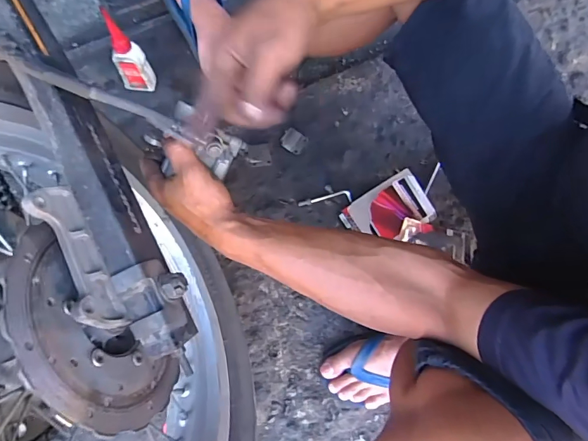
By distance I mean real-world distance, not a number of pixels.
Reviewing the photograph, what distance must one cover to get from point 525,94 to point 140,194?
0.519 meters

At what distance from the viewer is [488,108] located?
0.515 metres

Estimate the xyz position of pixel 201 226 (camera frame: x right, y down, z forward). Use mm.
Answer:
(-95, 6, 404)

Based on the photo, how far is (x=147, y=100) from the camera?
2.546 ft

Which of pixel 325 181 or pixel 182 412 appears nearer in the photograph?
pixel 182 412

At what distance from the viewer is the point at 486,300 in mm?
310

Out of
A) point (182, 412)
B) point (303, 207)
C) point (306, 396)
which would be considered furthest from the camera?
point (303, 207)

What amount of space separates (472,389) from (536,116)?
0.377m

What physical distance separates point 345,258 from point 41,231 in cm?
27.1

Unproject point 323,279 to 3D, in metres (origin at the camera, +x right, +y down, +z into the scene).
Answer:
(0.028, 0.056, 0.379)

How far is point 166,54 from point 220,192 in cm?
55.1

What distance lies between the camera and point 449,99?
0.532m

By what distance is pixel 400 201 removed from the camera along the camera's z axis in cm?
71.0

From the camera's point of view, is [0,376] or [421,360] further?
[0,376]

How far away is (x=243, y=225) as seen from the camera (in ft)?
1.311

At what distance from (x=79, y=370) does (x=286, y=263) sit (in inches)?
7.75

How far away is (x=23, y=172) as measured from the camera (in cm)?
44.1

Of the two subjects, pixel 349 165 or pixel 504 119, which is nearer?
pixel 504 119

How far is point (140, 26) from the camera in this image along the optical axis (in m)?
0.819

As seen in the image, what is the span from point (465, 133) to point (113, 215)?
44.4 centimetres

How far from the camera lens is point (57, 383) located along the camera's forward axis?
11.70 inches

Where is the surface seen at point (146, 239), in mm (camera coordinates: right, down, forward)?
(-140, 18, 377)

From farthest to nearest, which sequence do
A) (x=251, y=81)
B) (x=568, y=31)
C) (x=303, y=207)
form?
1. (x=568, y=31)
2. (x=303, y=207)
3. (x=251, y=81)
